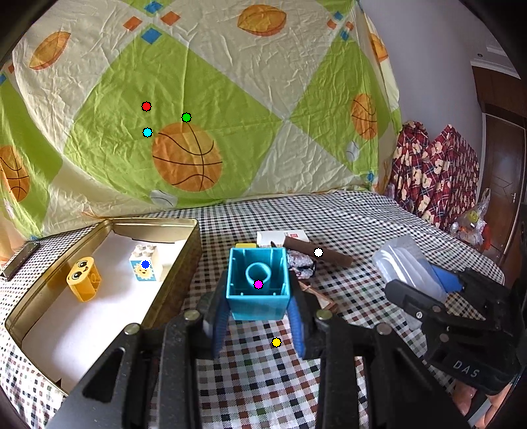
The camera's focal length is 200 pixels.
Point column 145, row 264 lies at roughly 21.8 cm from the camera.
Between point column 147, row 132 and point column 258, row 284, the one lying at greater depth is point column 147, row 132.
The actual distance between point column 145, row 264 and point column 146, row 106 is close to 32.3 cm.
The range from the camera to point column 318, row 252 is 25.9 cm.
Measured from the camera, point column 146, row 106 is 31.6 cm away.
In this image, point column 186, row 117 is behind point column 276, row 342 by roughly 19.2 cm.
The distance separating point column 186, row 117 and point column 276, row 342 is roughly 42.4 cm.
